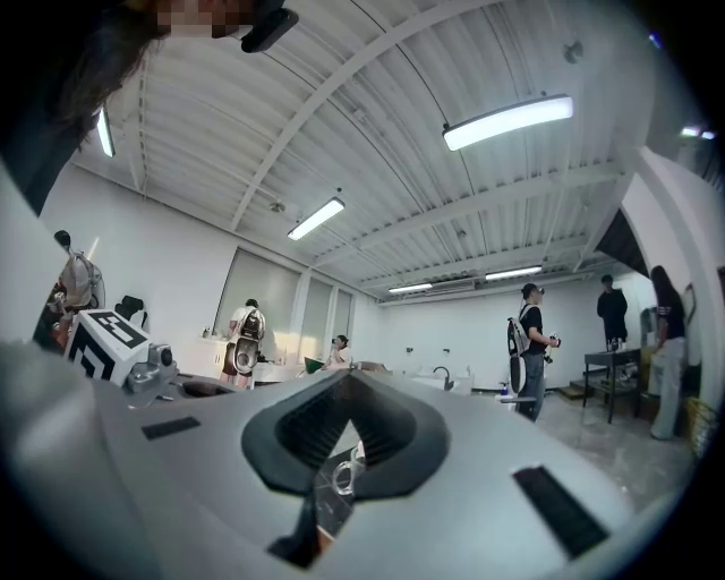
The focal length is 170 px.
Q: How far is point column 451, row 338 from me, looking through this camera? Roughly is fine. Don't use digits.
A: three hundred ninety-nine centimetres
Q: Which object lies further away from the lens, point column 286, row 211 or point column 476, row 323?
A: point column 476, row 323
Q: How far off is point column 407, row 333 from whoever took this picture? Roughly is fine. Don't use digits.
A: four hundred seventy centimetres
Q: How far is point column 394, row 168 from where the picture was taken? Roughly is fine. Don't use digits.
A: one hundred sixty-one centimetres
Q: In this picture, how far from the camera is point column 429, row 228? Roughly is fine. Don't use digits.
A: two hundred forty-seven centimetres
